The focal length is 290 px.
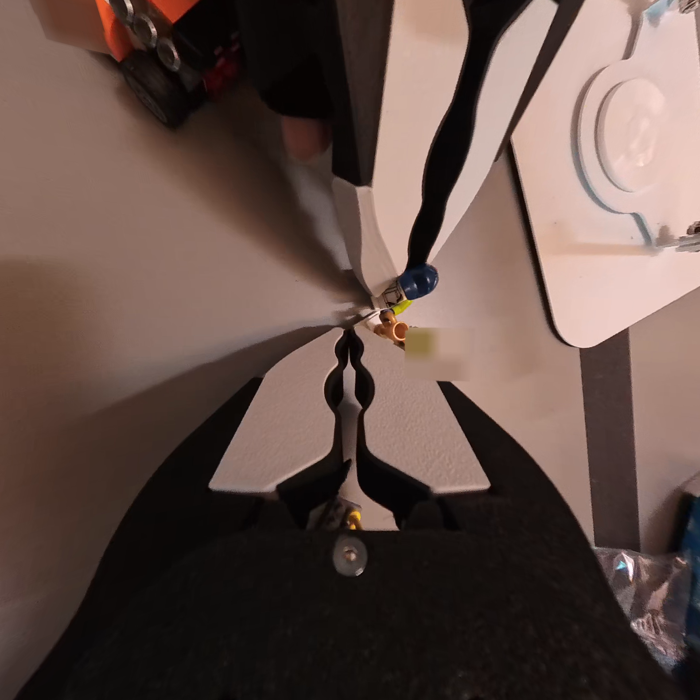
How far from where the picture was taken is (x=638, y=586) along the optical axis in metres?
0.207

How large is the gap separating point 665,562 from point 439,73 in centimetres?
33.3

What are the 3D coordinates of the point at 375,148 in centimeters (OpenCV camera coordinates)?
(0.6, -5.0, 7.3)

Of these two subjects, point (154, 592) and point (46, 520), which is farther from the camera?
point (46, 520)

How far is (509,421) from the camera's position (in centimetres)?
18.3

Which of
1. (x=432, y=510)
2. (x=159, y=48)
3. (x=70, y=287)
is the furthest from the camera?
(x=70, y=287)

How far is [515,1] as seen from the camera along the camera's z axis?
2.91 inches

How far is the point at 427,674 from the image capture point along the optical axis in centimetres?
3.8

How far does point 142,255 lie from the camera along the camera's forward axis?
4.70 inches

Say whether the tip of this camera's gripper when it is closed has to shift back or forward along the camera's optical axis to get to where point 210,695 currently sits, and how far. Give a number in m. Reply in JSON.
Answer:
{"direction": "back", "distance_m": 0.108}

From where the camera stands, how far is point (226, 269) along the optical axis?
0.129 metres

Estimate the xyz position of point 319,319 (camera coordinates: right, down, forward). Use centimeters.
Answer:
(-1.5, -1.5, 14.3)

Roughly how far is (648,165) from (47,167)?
12.11 inches

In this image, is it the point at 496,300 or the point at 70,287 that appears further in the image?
the point at 496,300

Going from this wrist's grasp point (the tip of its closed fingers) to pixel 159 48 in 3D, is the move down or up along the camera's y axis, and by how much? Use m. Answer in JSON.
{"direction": "up", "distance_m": 0.088}

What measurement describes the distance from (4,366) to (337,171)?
14.0 centimetres

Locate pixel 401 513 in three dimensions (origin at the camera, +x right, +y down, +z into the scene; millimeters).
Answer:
(13, 40, 72)

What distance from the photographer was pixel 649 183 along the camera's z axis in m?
0.183

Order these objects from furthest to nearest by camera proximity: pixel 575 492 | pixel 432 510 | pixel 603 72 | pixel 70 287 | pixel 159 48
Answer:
pixel 575 492 > pixel 603 72 > pixel 70 287 > pixel 159 48 > pixel 432 510

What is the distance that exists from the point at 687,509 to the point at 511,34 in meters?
0.365

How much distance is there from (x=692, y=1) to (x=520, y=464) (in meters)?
0.280

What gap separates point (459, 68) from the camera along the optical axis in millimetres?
73

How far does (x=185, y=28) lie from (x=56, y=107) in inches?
2.37

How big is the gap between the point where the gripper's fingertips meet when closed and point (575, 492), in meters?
0.202

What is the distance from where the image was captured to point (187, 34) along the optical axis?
91 mm

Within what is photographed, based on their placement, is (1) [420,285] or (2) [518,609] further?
(1) [420,285]

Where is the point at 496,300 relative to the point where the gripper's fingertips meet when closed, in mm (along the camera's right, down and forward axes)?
(86, -20, 28)
